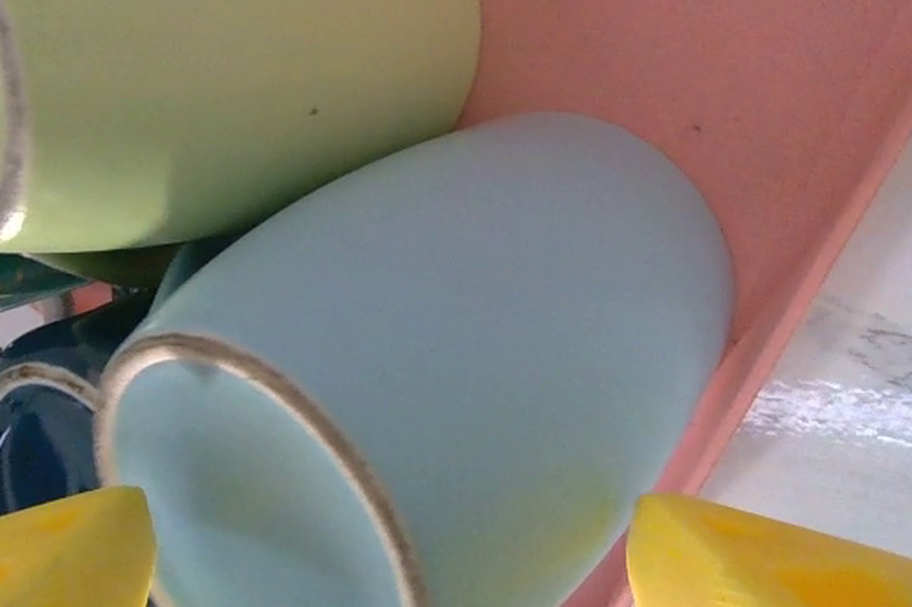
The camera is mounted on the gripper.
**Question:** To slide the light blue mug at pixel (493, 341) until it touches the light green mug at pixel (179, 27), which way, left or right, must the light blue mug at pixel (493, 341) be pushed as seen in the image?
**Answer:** Left

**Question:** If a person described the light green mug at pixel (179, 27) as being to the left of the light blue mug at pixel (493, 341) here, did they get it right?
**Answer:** Yes

